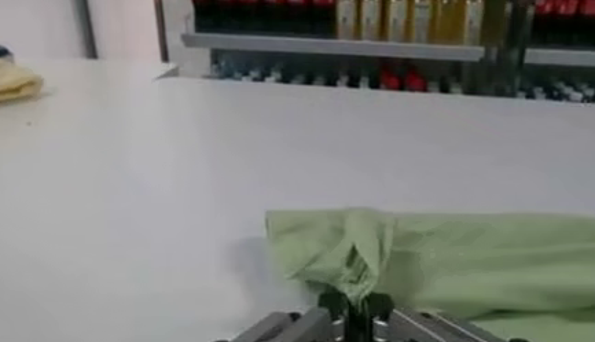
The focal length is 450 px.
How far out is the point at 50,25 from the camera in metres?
2.074

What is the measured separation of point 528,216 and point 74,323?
0.284 meters

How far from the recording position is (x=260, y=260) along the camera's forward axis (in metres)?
0.273

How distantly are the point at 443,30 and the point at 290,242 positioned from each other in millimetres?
1210

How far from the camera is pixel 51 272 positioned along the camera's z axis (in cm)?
26.2

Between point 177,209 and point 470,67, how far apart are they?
1.321m

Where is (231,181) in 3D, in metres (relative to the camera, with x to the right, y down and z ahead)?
(-0.051, 0.009, 0.361)

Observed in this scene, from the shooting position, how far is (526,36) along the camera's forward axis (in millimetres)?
1168

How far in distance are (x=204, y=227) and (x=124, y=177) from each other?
0.332ft

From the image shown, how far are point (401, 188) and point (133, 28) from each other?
6.777 ft

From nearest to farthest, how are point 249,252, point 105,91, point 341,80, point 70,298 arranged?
point 70,298
point 249,252
point 105,91
point 341,80

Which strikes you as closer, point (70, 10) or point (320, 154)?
point (320, 154)

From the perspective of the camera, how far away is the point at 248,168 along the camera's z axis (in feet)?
1.257

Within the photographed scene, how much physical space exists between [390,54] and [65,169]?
1.109 meters

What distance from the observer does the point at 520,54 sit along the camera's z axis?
118.8 centimetres

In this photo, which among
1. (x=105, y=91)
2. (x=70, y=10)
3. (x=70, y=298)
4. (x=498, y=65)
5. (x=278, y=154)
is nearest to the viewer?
(x=70, y=298)

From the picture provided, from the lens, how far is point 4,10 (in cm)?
206.3

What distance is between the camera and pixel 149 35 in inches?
83.58

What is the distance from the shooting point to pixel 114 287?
25.0 centimetres

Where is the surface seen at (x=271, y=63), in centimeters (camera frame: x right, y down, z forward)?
(-8.8, -37.2, 160.9)

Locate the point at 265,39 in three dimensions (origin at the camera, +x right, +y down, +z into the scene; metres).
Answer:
(-0.089, -0.382, 1.344)

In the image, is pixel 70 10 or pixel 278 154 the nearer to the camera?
pixel 278 154

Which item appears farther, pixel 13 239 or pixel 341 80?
pixel 341 80
